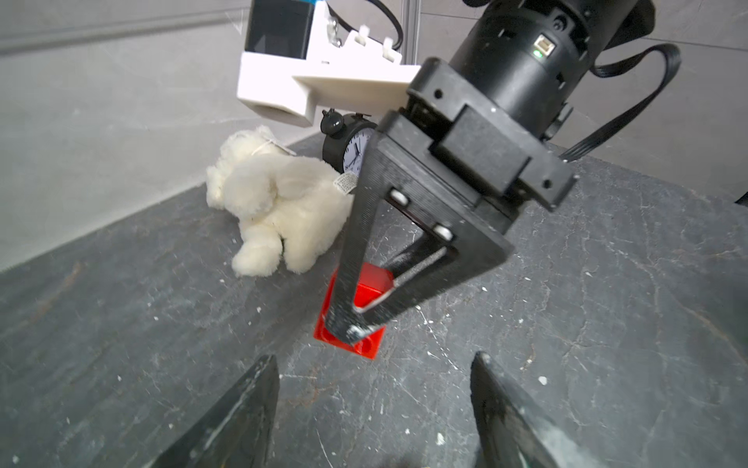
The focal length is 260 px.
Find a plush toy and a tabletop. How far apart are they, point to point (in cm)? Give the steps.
Plush toy: at (279, 195), depth ≈ 28.6 cm
Tabletop: at (122, 324), depth ≈ 29.2 cm
Difference in the image plane ≈ 22.3 cm
Depth difference = 29.2 - 28.6 = 0.6 cm
Total distance = sqrt(difference in the image plane^2 + depth difference^2) = sqrt(22.3^2 + 0.6^2) = 22.3 cm
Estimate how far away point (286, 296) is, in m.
0.313
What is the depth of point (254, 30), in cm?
12.0
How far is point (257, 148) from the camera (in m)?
0.373
